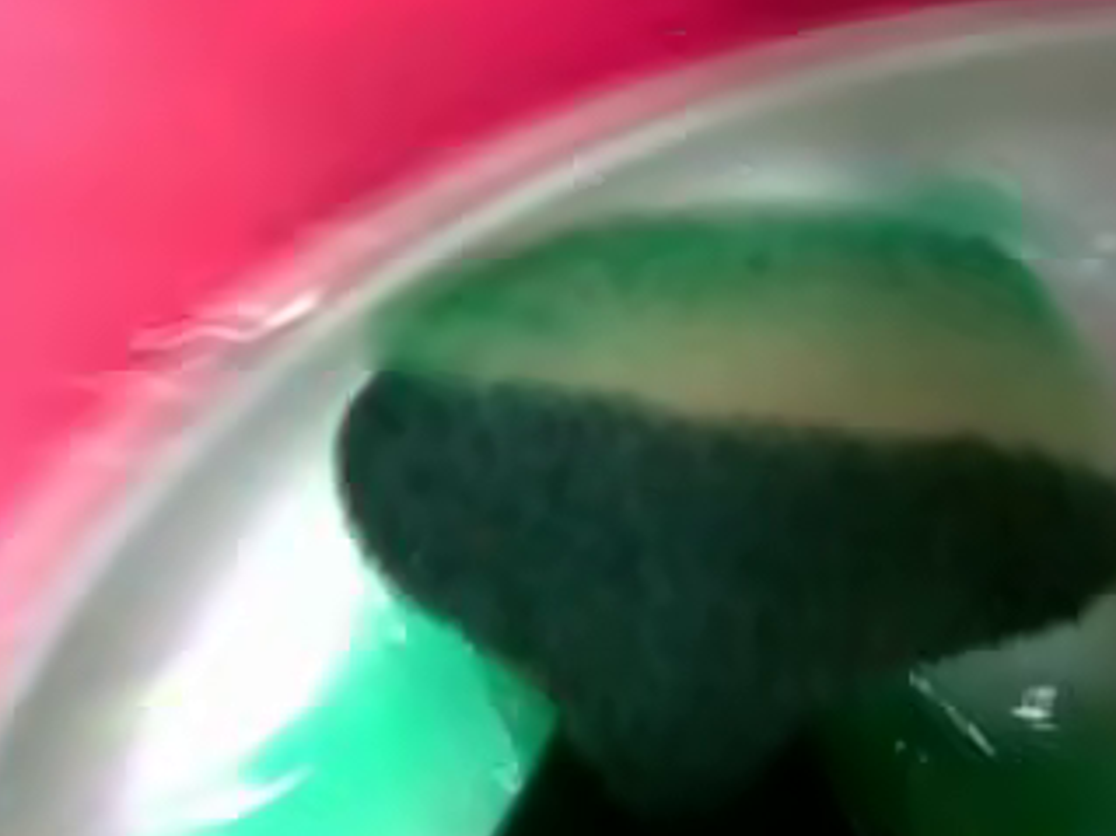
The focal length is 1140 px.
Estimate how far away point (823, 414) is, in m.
0.09
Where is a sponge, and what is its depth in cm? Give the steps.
Pixel: (729, 435)
Edges: (434, 615), (1045, 295)
Span in the image = sqrt((1045 - 434)**2 + (615 - 295)**2) = 690 px
Physical span ~ 5.5 cm
Depth = focal length * physical span / span in the image = 1140 * 5.5 / 690 = 9.1 cm
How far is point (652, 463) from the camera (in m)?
0.08
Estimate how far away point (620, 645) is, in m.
0.08
